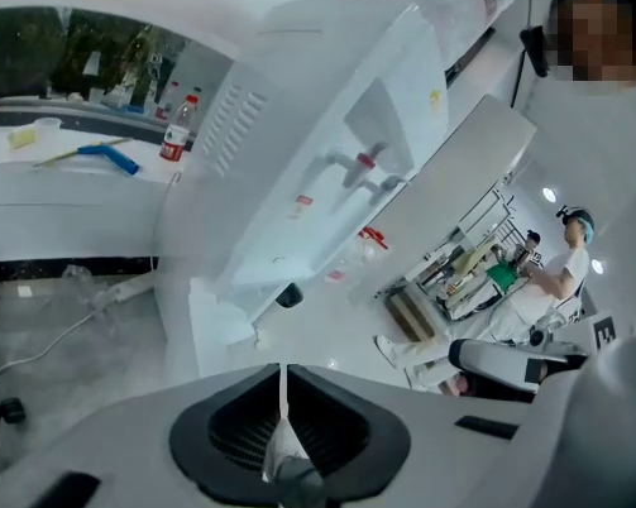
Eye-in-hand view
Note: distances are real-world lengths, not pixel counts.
### Next, the distance between point x=440, y=283 and point x=397, y=382.
1.937 m

### Say the depth of point x=111, y=343.
0.317 m

### How far away from the viewer does point x=374, y=319 sit?
1.545 m

### Work out which of point x=397, y=382 and point x=440, y=283 is closer to the camera.
Point x=397, y=382

### Give the depth of point x=415, y=200 relative to the camera.
1.268 m

### From the camera, how far is point x=234, y=157?
0.227 m

### Camera-to-point x=296, y=273 range?
0.425 m

